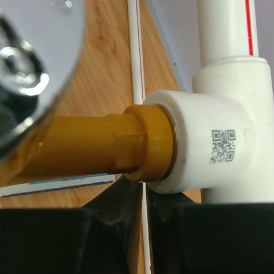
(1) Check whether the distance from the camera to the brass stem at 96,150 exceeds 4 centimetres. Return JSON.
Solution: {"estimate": true}
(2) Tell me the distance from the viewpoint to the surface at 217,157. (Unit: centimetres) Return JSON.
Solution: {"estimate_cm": 7.8}
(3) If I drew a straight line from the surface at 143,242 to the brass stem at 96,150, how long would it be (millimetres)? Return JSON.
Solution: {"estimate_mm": 496}
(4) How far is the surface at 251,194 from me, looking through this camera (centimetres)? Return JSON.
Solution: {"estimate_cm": 8.5}
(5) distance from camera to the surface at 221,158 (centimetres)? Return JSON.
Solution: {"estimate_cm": 7.8}
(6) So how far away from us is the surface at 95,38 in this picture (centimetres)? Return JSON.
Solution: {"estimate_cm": 49.3}
